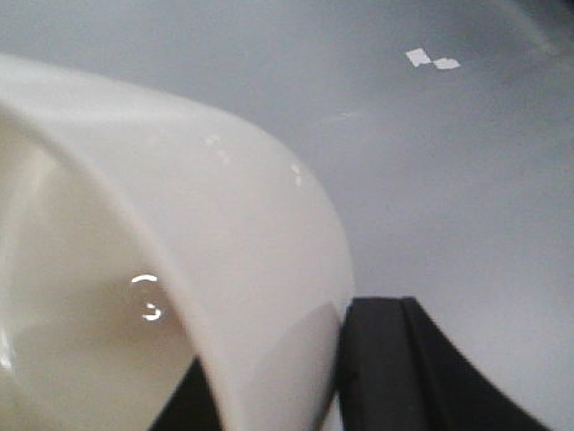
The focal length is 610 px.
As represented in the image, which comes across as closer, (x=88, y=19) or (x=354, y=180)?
(x=354, y=180)

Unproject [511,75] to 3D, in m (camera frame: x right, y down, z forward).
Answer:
(0.564, -0.351, 1.494)

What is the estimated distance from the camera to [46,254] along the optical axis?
0.599 feet

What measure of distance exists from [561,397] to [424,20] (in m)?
1.07

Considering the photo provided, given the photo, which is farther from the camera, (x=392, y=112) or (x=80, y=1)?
(x=80, y=1)

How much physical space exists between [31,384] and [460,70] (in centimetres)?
151.0

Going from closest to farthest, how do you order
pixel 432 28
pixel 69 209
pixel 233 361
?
pixel 233 361
pixel 69 209
pixel 432 28

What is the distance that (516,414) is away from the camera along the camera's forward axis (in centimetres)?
8.6

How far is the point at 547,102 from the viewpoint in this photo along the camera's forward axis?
1.42 meters

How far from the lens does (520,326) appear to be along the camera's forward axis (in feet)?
3.65

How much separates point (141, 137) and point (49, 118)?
17mm

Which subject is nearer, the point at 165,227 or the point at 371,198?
the point at 165,227

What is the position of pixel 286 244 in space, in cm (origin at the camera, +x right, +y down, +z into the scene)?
(0.0, 0.6, 13.0)

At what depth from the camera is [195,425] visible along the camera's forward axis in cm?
8.6

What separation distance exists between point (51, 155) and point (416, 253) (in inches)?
44.20

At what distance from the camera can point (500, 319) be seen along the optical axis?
1.13 m

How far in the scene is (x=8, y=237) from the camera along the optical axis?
17.9 centimetres

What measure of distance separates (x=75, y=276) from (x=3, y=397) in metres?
0.04

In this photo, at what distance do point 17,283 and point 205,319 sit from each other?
0.11m

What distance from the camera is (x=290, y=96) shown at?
157.8cm

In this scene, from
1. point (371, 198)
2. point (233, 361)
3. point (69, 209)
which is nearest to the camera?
point (233, 361)

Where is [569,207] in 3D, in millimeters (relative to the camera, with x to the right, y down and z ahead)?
(584, -17, 1243)

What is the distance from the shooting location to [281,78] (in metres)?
1.63
